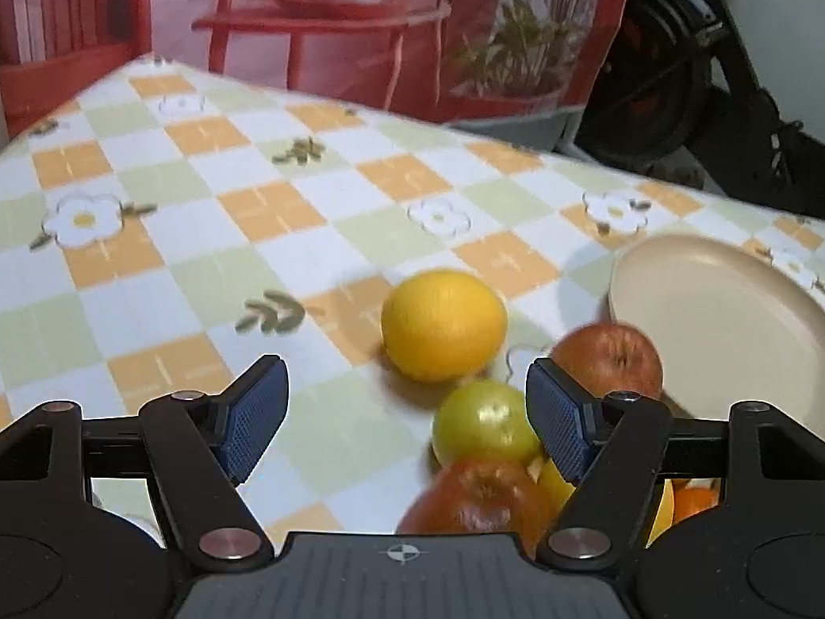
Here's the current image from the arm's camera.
the plate at (734, 328) observed depth (millimetres): 357
the yellow fruit at (443, 325) distance from the plate at (734, 328) (millimetres): 229
object width the yellow fruit at (443, 325) (millimetres): 61
distance from the red apple at (612, 359) to the small green fruit at (485, 419) (millimetres): 66
the red apple at (612, 359) depth (millimetres): 252
camera depth of the yellow fruit at (443, 325) (millimetres): 265
